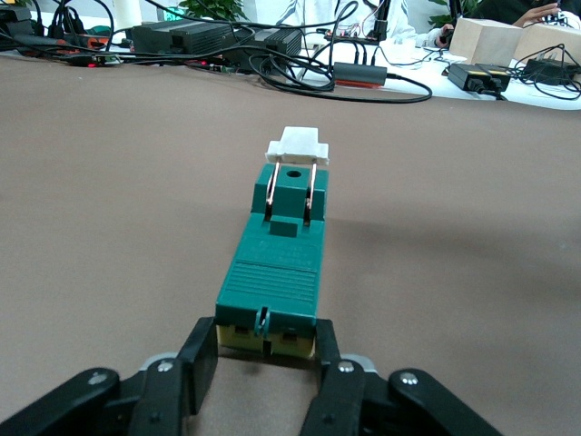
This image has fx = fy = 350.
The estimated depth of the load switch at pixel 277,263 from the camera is 16.8 centimetres.
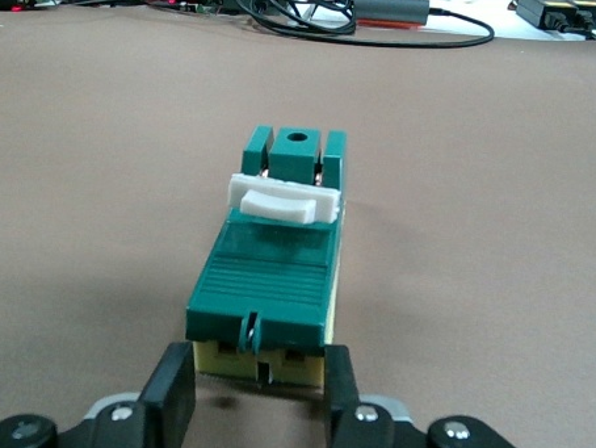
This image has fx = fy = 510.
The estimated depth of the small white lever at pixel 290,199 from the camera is 17.3 centimetres.
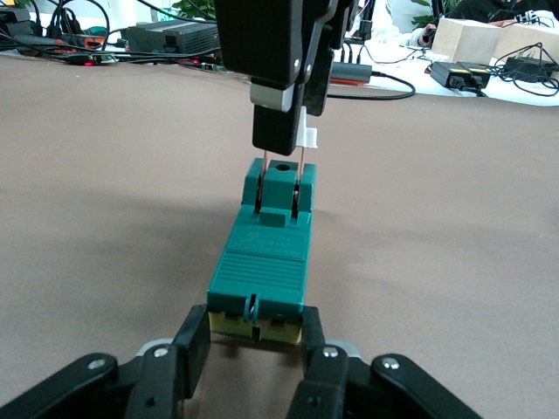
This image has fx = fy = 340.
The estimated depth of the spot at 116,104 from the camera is 43.5 centimetres.
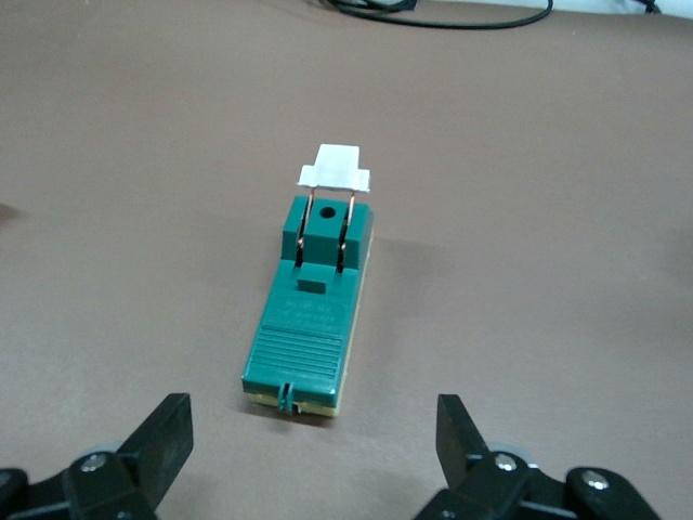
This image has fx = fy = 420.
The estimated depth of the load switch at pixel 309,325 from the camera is 19.9 centimetres.
